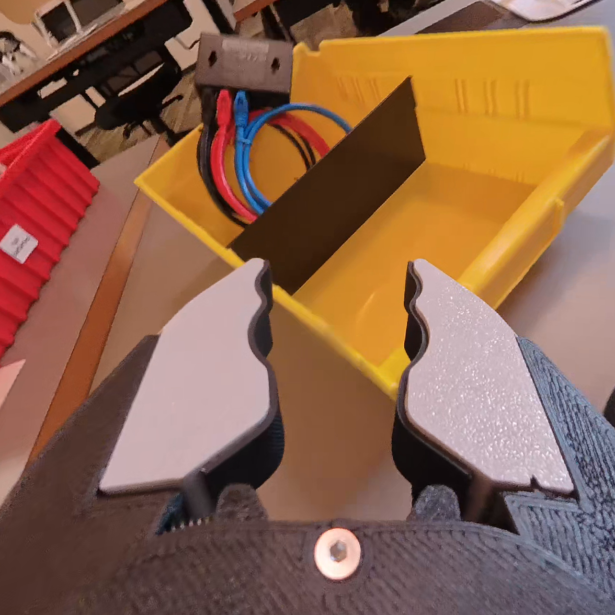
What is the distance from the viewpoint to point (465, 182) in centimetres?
30.0

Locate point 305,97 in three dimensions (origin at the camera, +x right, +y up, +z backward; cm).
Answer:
(0.1, 21.6, -38.6)

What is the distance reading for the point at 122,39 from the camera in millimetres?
1561

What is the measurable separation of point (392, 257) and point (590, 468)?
0.783ft

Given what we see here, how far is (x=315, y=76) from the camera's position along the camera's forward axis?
0.37m

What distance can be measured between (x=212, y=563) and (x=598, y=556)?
5.2cm

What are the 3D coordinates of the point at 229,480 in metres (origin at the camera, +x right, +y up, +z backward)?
(-0.013, -0.030, -0.070)

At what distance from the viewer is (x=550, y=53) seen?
0.20 metres

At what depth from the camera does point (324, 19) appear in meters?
3.16

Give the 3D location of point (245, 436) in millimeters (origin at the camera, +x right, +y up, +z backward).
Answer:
(-10, -23, -71)

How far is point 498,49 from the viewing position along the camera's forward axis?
223 millimetres

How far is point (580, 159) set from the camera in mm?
200

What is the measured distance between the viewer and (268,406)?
0.251ft

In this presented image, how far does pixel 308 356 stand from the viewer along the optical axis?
0.28 meters
